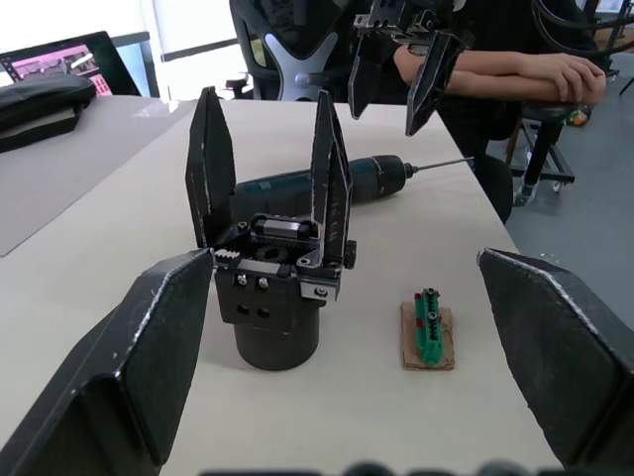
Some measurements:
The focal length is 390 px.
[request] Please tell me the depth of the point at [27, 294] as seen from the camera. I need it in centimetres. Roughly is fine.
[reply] 27 centimetres.
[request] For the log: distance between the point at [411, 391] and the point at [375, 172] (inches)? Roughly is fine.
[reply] 8 inches.
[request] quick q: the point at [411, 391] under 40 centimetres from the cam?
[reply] Yes.
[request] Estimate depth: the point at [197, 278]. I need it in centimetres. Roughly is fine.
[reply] 9 centimetres.
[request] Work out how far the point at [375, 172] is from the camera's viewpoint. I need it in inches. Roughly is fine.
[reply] 14 inches.
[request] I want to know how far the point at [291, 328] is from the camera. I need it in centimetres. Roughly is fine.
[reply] 18 centimetres.
